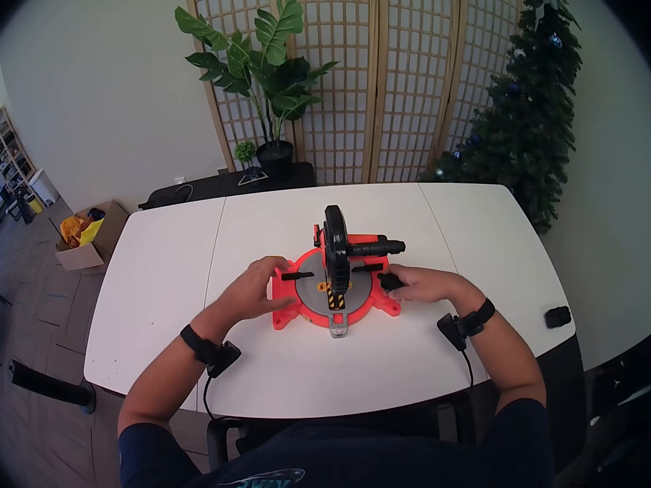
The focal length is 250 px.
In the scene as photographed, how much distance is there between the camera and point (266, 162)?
1176 millimetres

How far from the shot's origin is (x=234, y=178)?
4.201 ft

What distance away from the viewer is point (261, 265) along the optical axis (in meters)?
0.414

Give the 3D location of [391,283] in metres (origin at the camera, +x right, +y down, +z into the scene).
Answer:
(0.117, 0.068, 0.425)

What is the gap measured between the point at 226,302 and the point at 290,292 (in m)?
0.150

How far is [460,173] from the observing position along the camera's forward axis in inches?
42.05

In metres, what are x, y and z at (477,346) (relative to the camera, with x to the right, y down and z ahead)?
(0.254, 0.167, 0.332)

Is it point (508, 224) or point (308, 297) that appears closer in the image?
point (308, 297)

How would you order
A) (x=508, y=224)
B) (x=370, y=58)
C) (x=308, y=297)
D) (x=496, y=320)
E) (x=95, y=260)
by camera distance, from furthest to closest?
1. (x=95, y=260)
2. (x=370, y=58)
3. (x=508, y=224)
4. (x=308, y=297)
5. (x=496, y=320)

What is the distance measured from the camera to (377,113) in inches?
43.89

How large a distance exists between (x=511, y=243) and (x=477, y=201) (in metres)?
0.176

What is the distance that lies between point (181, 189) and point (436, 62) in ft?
5.032

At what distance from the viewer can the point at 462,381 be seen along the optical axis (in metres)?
0.387

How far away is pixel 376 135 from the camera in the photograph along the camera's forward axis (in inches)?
48.31

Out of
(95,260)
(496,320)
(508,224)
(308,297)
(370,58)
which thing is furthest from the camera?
(95,260)

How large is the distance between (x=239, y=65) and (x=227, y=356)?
1026mm

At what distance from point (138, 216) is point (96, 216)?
1294 mm

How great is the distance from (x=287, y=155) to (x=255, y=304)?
0.941 meters

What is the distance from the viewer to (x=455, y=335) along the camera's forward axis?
1.229 feet

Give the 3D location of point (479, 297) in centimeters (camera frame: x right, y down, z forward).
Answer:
(24.9, 8.4, 34.0)

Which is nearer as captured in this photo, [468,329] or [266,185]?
[468,329]

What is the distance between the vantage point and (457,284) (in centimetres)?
35.4

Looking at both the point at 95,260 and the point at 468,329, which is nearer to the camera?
the point at 468,329
